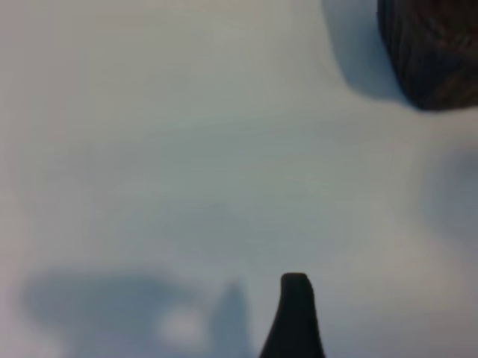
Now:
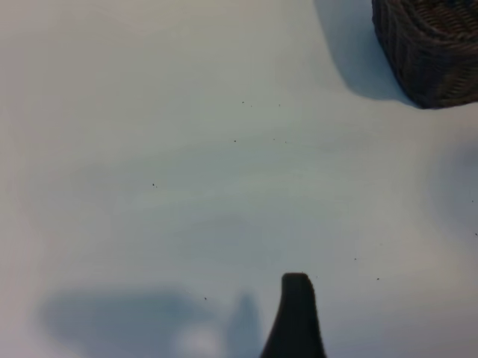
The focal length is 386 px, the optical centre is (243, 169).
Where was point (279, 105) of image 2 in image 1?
[278, 97]
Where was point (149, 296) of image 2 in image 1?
[136, 287]
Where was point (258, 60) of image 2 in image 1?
[259, 49]
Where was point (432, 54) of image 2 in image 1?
[437, 56]
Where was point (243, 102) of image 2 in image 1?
[240, 92]
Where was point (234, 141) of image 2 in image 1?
[230, 132]
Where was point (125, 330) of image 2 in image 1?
[110, 320]
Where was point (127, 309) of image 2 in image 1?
[112, 299]
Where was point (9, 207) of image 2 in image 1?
out of view
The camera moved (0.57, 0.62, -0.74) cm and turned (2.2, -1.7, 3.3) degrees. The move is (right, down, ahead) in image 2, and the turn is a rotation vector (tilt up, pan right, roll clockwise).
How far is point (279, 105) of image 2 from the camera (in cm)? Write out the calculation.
Same point in image 1: (278, 97)
Lens distortion: small
Corrected for the turn = (278, 97) rotated by (-2.2, 1.7, -3.3) degrees = (286, 110)
Shift in x = 286 - 279 = 7 px, too small to triangulate
Depth by eye: about 41.8 cm
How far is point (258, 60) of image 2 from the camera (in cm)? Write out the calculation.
Same point in image 1: (259, 49)
Lens distortion: small
Corrected for the turn = (259, 49) rotated by (-2.2, 1.7, -3.3) degrees = (264, 64)
Shift in x = 264 - 258 = 6 px, too small to triangulate
Depth by eye: about 46.0 cm
